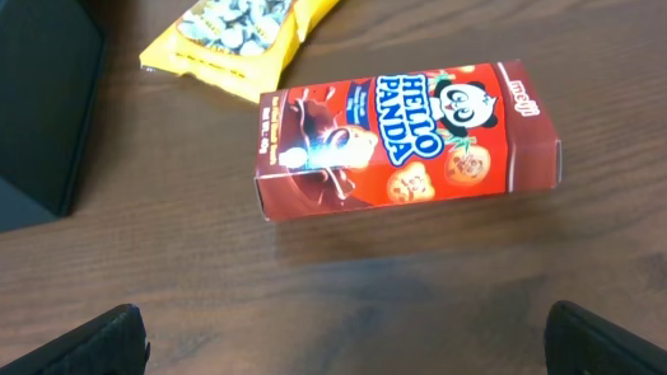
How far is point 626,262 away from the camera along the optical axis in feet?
0.617

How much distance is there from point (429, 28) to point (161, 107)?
7.80 inches

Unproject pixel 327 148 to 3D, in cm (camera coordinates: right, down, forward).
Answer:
(-0.3, -1.9, 19.5)

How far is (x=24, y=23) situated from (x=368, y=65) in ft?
0.696

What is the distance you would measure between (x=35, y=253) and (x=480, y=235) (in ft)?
0.807

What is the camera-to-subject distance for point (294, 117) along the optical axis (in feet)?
0.682

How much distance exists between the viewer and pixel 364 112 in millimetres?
204

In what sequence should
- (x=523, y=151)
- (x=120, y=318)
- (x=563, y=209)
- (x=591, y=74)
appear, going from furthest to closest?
1. (x=591, y=74)
2. (x=563, y=209)
3. (x=523, y=151)
4. (x=120, y=318)

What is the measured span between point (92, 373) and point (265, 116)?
152mm

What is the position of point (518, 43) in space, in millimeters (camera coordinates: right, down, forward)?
(125, -97, 274)

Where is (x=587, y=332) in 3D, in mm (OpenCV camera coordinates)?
(49, 28, 79)

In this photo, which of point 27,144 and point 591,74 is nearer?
point 27,144

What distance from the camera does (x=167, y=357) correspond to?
19.4cm

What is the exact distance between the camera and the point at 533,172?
18.9cm

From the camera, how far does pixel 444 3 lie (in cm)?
30.8

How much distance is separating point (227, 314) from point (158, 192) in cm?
9.2

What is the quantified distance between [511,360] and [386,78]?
0.478ft

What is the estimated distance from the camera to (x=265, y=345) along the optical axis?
7.52 inches

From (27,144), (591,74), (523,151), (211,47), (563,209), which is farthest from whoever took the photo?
(211,47)

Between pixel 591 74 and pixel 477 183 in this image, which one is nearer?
pixel 477 183

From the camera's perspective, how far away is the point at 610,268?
7.37 inches

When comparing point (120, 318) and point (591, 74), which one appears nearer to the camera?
point (120, 318)

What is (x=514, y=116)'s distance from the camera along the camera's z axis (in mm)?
191
